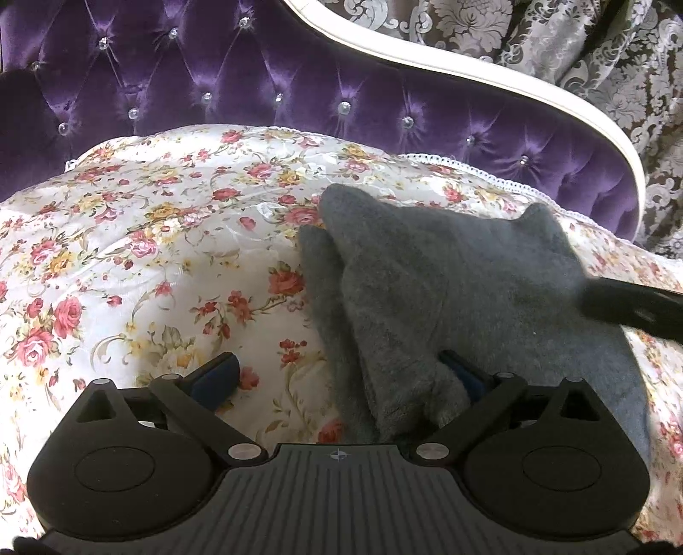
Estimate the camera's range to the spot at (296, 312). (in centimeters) Approximately 16.7 cm
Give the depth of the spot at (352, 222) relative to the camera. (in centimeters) Approximately 15.7 cm
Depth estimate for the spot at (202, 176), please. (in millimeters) Approximately 260 mm
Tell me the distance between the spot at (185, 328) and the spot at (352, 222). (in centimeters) Approximately 9.9 cm
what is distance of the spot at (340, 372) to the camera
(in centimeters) Approximately 13.6 cm
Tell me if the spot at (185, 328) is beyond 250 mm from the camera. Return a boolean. False
